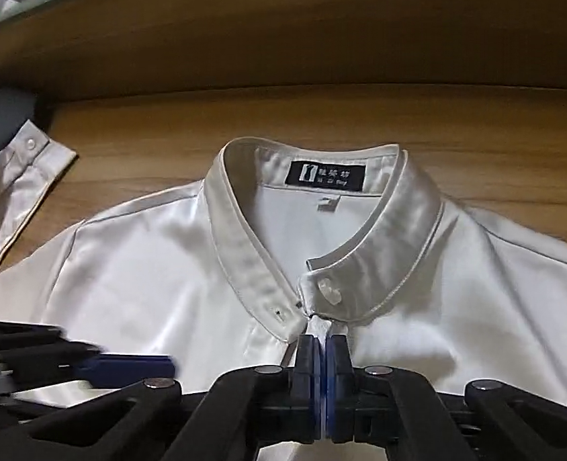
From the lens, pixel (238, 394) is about 0.084 m away.
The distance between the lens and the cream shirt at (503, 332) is 0.217 m.
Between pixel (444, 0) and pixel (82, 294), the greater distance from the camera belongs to pixel (82, 294).
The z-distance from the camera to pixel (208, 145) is 0.367 m.
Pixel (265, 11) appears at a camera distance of 0.320 m.
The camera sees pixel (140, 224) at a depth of 0.344 m.
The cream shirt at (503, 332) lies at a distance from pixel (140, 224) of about 0.247 m.
